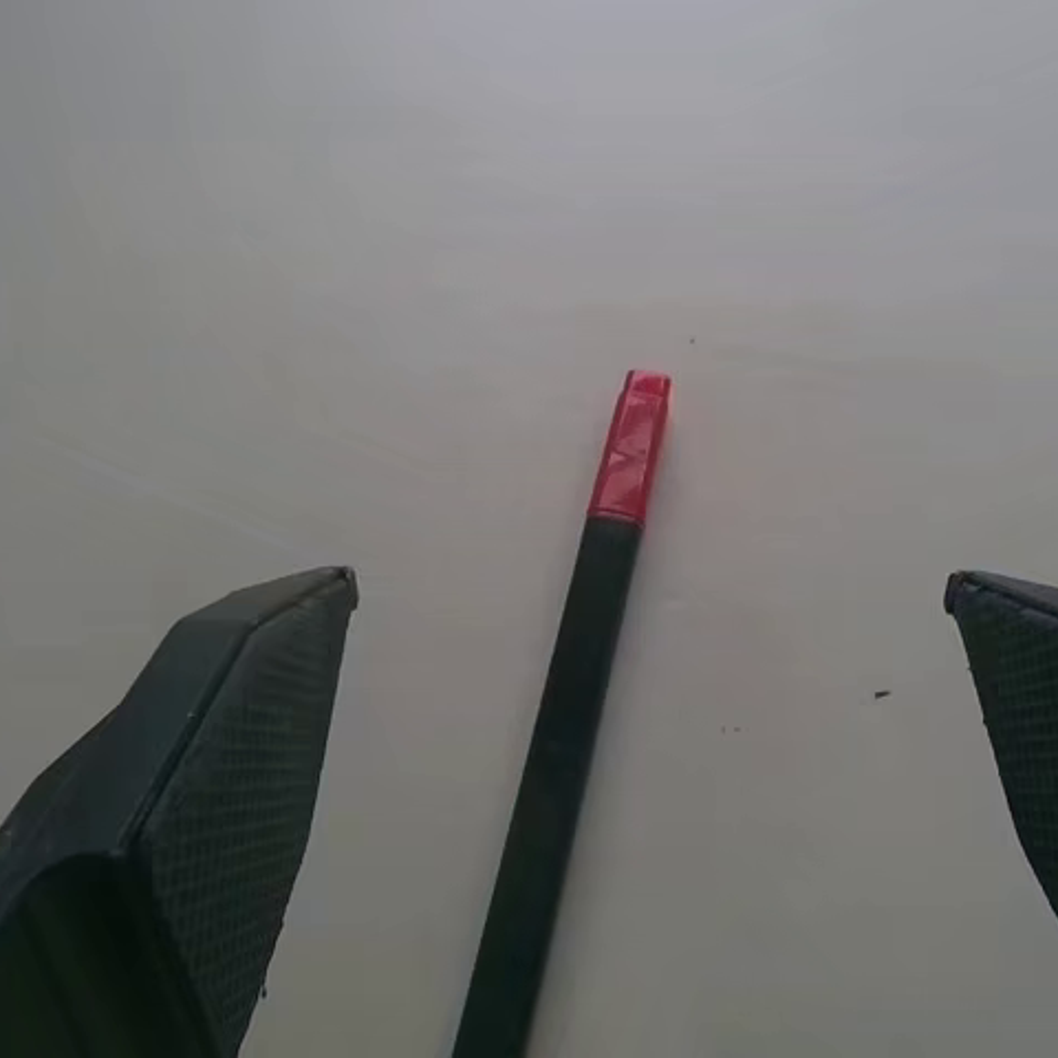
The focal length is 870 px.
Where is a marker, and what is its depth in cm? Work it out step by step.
Location: (569, 730)
Endpoints: (539, 711), (599, 724)
Size in pixels = √((599 − 539)² + (724 − 711)²) = 61 px
Real size ≈ 1.0 cm
Depth = focal length × real size / size in pixels = 870 × 1.0 / 61 = 14.3 cm
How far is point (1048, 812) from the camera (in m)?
0.081
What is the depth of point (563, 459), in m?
0.169
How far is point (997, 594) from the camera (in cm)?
9.5
